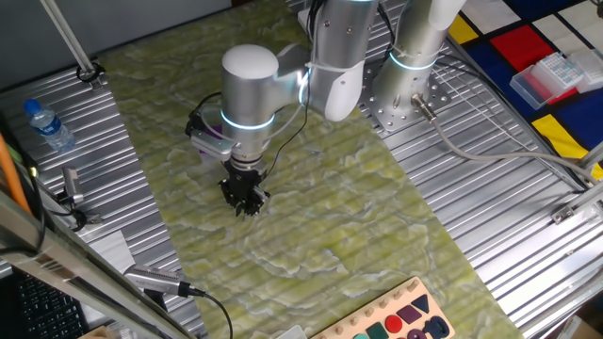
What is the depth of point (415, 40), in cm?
100.4
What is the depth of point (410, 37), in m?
1.003
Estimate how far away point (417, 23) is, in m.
0.965
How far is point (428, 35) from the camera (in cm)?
98.1
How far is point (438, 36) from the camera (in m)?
0.991
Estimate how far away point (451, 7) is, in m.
0.906
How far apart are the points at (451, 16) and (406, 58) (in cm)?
14.7
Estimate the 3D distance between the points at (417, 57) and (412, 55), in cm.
1.6
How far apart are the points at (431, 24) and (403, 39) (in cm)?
8.4
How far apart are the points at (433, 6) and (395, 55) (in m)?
0.195
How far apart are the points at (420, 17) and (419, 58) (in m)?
0.120
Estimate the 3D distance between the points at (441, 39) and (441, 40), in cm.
1.0
